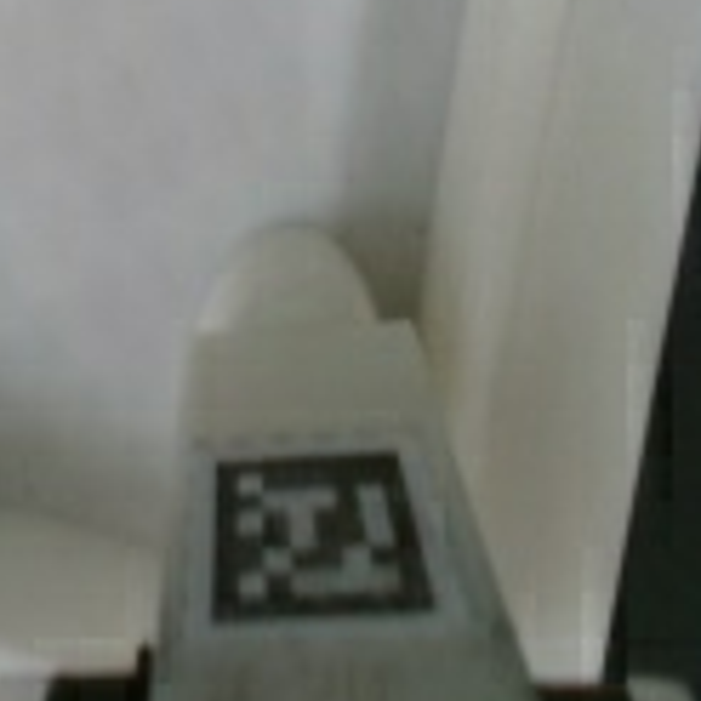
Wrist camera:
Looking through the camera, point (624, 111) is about 12.0 cm away.
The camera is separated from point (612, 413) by 12.8 cm.
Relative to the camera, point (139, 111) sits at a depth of 13.7 cm.
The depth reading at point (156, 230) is 14.1 cm.
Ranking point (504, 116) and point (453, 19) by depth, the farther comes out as point (453, 19).
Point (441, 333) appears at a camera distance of 13.5 cm.
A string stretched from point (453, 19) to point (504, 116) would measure 2.4 cm.
